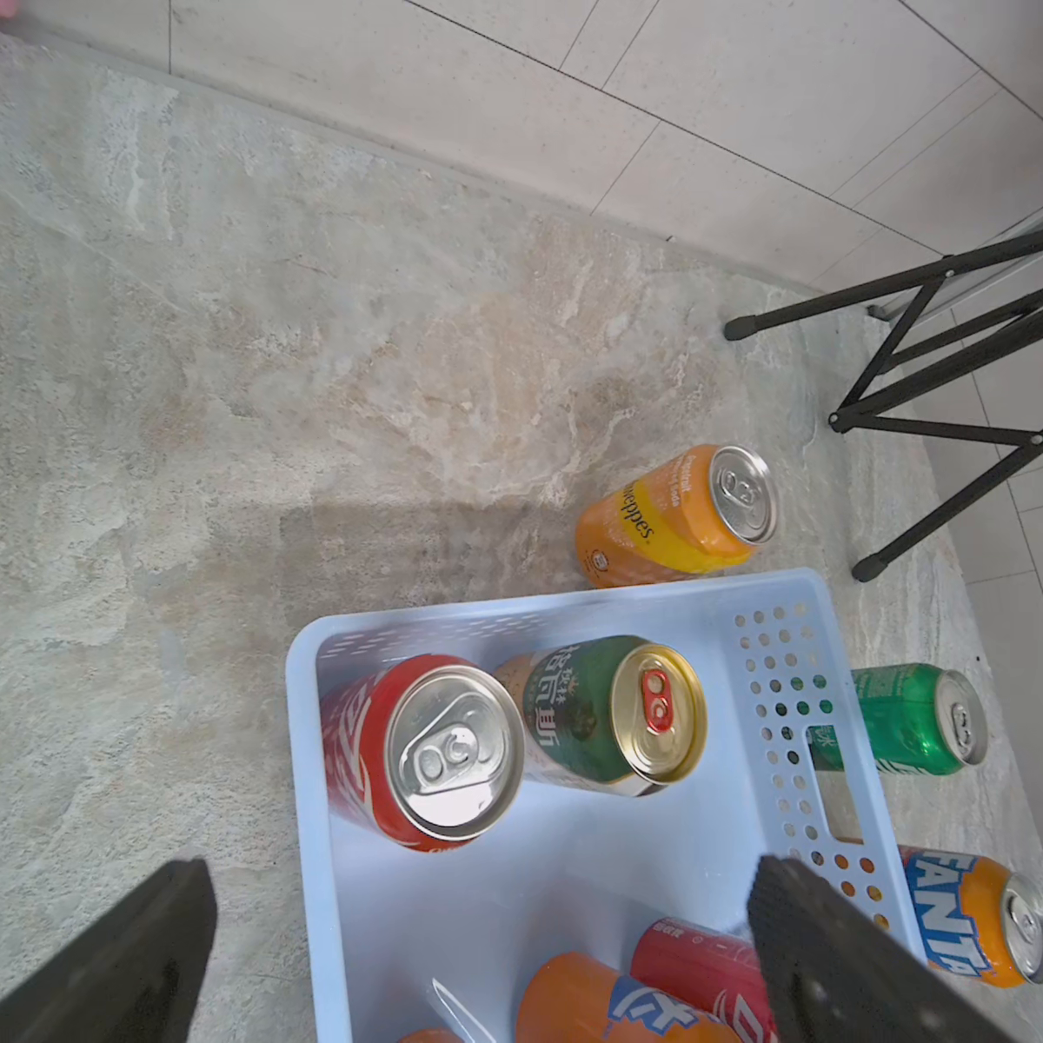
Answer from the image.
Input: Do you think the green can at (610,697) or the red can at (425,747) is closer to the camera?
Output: the red can
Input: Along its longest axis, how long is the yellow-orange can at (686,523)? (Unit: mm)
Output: 117 mm
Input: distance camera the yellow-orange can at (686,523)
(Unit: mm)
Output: 304 mm
